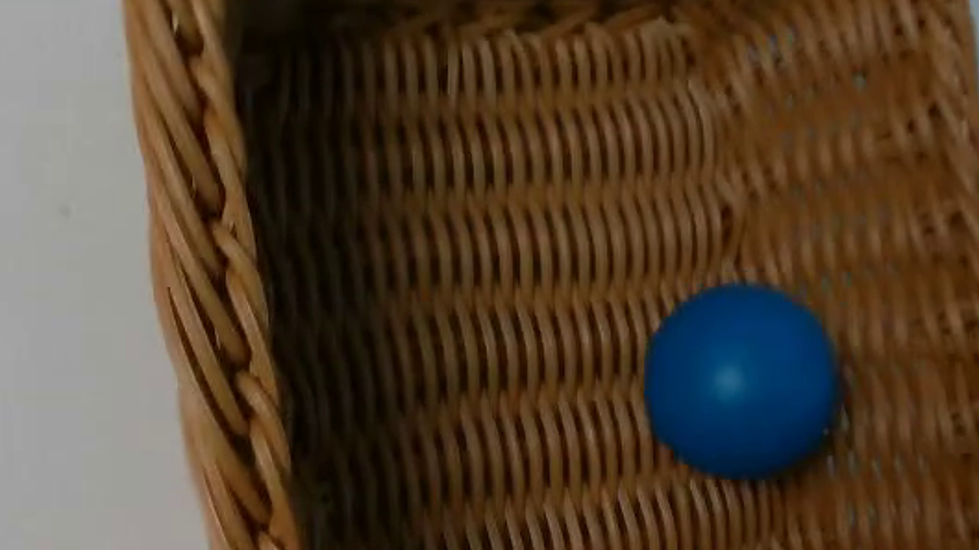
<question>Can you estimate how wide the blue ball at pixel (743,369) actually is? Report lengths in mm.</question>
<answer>Approx. 42 mm</answer>
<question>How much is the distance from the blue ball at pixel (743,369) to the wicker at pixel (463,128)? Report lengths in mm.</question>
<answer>Approx. 85 mm</answer>
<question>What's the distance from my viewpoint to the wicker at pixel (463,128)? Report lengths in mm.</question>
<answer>Approx. 269 mm</answer>
